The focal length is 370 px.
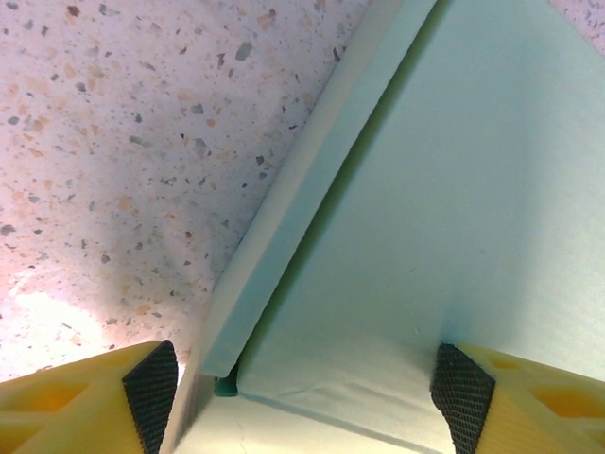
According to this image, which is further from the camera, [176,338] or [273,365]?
[176,338]

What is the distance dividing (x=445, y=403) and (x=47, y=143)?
0.390 ft

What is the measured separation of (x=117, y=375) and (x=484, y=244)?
89 millimetres

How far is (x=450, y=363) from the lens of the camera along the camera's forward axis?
0.283 feet

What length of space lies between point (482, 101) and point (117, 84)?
0.301ft

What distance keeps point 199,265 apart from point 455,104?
3.19 inches

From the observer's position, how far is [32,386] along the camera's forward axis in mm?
67

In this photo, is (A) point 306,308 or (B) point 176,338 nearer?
(A) point 306,308

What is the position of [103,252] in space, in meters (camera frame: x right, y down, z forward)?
(-0.055, 0.007, 0.102)

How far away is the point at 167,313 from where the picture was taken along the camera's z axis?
4.34 inches

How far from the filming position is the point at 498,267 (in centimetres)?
9.7

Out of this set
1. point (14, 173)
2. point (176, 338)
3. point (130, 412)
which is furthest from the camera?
point (176, 338)

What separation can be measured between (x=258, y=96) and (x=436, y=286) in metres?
0.07

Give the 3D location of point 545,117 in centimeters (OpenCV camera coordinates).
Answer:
(6.5, -2.9, 9.7)

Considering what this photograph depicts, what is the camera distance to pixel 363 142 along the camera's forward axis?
78mm

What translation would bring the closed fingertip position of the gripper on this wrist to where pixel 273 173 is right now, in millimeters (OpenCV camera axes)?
(-10, -50, 16)

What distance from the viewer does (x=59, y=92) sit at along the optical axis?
9.1cm

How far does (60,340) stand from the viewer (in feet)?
0.34

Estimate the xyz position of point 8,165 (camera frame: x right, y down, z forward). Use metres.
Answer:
(-0.074, -0.015, 0.091)

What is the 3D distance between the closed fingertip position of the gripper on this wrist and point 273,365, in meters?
0.01

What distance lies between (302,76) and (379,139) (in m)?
0.04

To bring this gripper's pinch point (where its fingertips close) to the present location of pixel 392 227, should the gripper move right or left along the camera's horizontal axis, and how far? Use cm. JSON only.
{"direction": "right", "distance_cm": 1.9}

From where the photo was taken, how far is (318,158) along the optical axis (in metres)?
0.08

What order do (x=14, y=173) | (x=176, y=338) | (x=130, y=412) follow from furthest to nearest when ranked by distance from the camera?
(x=176, y=338) → (x=14, y=173) → (x=130, y=412)

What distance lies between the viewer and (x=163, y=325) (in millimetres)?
111

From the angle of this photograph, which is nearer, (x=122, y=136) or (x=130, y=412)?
(x=130, y=412)

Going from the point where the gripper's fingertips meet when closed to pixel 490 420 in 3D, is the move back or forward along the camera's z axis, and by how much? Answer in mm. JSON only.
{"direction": "back", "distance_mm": 24}
